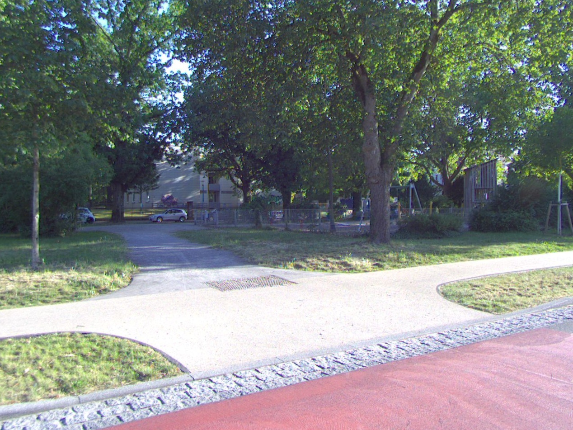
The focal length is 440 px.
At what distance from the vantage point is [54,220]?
17.4 m

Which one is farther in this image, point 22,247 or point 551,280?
point 22,247

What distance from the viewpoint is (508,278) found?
31.7 ft

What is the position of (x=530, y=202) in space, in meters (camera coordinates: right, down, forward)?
(10.88, -0.54, 21.26)

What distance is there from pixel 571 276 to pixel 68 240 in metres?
14.0

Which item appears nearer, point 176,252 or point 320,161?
point 176,252

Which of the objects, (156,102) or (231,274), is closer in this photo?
(231,274)

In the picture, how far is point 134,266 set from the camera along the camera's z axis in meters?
9.37

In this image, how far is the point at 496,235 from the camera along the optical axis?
55.4 feet

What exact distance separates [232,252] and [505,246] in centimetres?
874

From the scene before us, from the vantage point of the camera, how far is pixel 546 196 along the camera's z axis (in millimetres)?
21806

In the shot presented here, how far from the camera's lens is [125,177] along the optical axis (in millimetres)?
32068

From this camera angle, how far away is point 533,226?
65.9 ft

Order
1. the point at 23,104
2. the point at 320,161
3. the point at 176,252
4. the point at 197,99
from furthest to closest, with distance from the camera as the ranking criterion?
the point at 320,161 → the point at 197,99 → the point at 176,252 → the point at 23,104

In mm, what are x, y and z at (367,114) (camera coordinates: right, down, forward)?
(2310, -2797, 13146)

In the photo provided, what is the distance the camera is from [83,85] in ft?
26.0

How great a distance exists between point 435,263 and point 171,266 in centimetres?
622

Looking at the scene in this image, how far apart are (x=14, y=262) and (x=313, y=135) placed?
10799mm

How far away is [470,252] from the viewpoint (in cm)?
1336

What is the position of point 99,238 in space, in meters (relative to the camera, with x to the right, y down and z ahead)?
(-6.68, 0.80, 15.28)

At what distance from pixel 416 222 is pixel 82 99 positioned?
45.4 ft

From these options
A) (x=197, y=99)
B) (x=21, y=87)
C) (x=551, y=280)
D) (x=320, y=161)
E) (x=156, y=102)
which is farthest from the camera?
(x=156, y=102)

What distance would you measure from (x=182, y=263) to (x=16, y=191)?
10.4 metres
